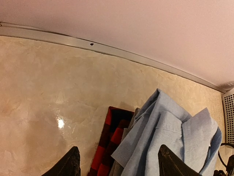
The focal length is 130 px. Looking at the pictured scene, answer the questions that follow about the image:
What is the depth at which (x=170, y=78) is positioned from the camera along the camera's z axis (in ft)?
1.046

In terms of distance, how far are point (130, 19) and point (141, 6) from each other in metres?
0.032

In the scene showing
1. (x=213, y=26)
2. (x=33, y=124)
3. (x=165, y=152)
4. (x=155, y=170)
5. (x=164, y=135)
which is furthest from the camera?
(x=213, y=26)

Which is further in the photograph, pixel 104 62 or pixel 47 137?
pixel 104 62

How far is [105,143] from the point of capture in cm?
19.5

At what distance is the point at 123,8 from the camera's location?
17.3cm

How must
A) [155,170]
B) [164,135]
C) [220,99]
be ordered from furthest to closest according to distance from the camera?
[220,99] → [164,135] → [155,170]

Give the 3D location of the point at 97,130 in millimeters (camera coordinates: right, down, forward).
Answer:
(-32, 67, 197)

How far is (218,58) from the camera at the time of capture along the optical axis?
290 millimetres

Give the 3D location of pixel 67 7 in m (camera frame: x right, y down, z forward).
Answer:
(-0.077, -0.125, 0.163)

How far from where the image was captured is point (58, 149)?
6.34 inches

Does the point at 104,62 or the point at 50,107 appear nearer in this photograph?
the point at 50,107

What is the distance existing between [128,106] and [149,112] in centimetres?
9.4

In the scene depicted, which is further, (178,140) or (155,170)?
(178,140)

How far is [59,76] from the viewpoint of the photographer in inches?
7.53

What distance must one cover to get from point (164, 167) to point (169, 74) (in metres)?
0.277

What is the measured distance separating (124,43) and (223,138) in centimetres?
63.5

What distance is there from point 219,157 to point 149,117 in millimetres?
551

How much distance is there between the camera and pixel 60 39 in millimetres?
210

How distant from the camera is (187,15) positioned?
0.573 ft

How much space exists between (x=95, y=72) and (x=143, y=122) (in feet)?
0.413

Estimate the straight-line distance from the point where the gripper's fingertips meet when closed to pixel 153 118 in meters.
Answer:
0.058

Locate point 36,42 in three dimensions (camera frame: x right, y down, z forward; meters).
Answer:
(-0.140, -0.079, 0.184)

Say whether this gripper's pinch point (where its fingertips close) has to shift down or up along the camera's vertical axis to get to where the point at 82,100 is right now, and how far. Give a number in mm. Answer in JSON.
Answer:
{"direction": "up", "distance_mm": 32}

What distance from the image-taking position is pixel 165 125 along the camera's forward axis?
133 millimetres

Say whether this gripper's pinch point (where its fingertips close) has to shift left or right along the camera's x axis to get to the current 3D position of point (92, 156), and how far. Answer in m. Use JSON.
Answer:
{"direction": "left", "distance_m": 0.040}

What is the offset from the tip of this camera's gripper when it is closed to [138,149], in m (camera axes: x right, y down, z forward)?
(0.021, 0.012, 0.027)
